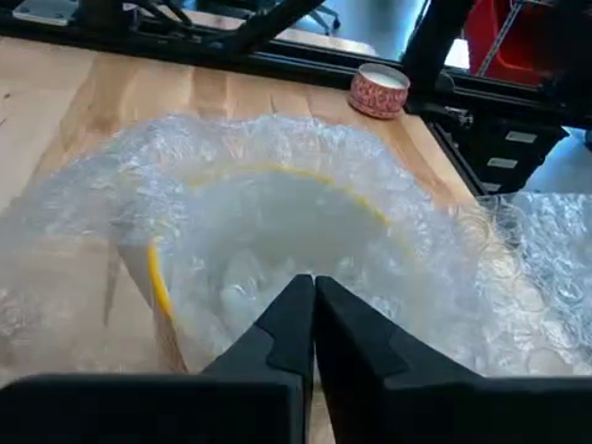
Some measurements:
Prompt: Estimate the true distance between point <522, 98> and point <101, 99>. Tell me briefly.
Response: Around 529 mm, point to point.

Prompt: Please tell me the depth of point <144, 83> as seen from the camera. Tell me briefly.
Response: Point <144, 83> sits about 409 mm away.

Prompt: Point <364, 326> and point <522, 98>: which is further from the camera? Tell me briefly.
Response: Point <522, 98> is the more distant one.

